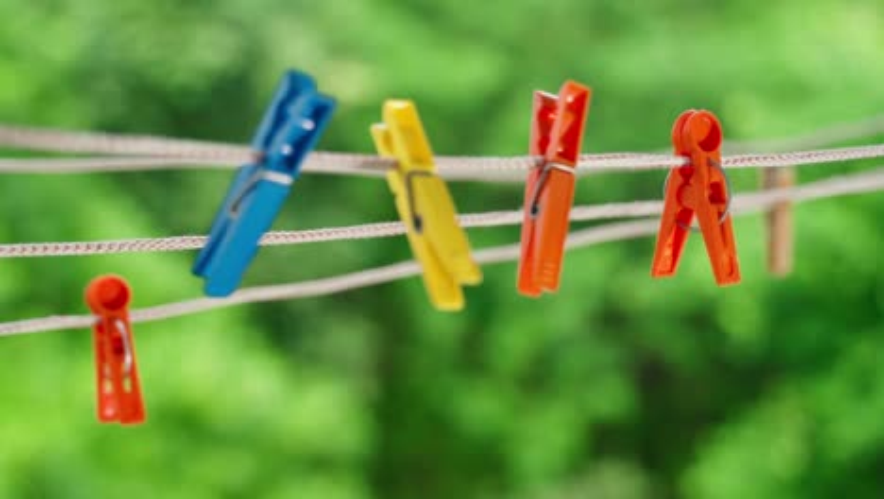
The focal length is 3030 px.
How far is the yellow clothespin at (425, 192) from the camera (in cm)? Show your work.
Endpoints: (386, 101), (462, 308)
Physical size ≈ 7.6 cm
Size in the image = √((462 - 386)² + (308 - 101)²) = 221 px
Distance = focal length × physical size / size in the image = 3030 × 7.6 / 221 = 104.2 cm
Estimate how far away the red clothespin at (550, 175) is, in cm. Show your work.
Endpoints: (567, 81), (531, 296)
Physical size ≈ 7.8 cm
Size in the image = √((567 - 531)² + (296 - 81)²) = 218 px
Distance = focal length × physical size / size in the image = 3030 × 7.8 / 218 = 108.4 cm
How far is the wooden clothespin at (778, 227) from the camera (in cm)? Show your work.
Endpoints: (778, 166), (778, 276)
Physical size ≈ 5.8 cm
Size in the image = 276 - 166 = 110 px
Distance = focal length × physical size / size in the image = 3030 × 5.8 / 110 = 159.8 cm
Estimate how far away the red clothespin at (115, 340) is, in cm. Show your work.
Endpoints: (107, 274), (121, 424)
Physical size ≈ 5.7 cm
Size in the image = √((121 - 107)² + (424 - 274)²) = 151 px
Distance = focal length × physical size / size in the image = 3030 × 5.7 / 151 = 114.4 cm
